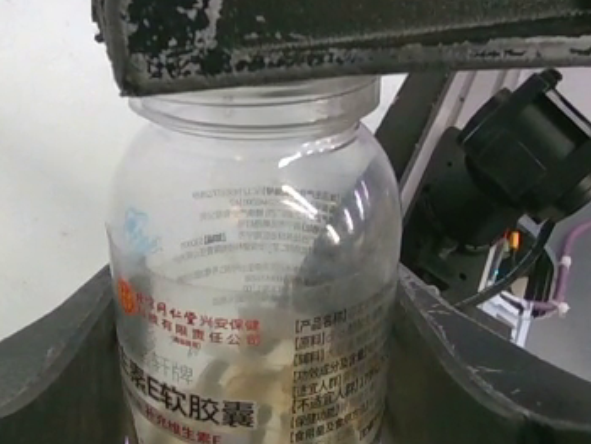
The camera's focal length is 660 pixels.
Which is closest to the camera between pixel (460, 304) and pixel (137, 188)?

Going with pixel (137, 188).

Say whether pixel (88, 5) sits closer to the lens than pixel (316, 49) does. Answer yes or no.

no

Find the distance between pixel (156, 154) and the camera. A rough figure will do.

Estimated at 4 inches.

